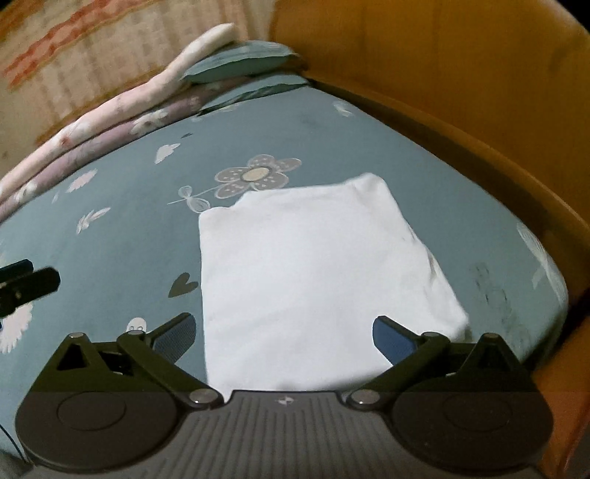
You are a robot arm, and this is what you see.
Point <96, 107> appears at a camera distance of 174.5 cm.
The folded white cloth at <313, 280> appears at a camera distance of 24.2 cm.
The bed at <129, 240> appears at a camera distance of 39.1 cm.
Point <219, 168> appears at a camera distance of 49.8 cm.
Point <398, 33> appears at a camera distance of 36.8 cm.
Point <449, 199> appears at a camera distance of 31.7 cm.
